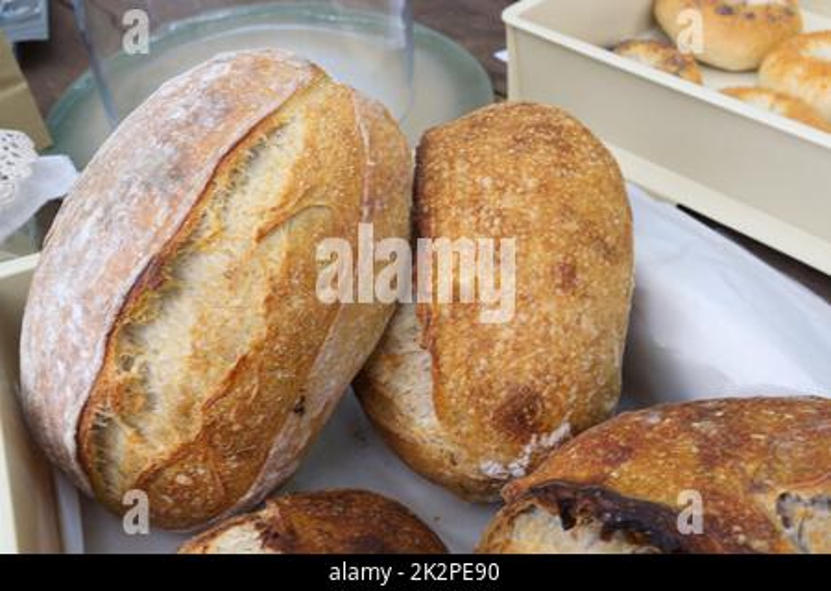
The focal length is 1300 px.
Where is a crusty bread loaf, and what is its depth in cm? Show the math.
Pixel: (209, 287)
Opposite edges: (109, 505), (313, 65)
Apparent size = √((313 − 109)² + (505 − 65)²) = 485 px
Real size ≈ 24.0 cm
Depth = focal length × real size ÷ apparent size = 1300 × 24.0 ÷ 485 = 64.3 cm
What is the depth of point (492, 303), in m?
0.67
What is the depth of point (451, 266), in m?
0.68
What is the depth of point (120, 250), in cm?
63.2
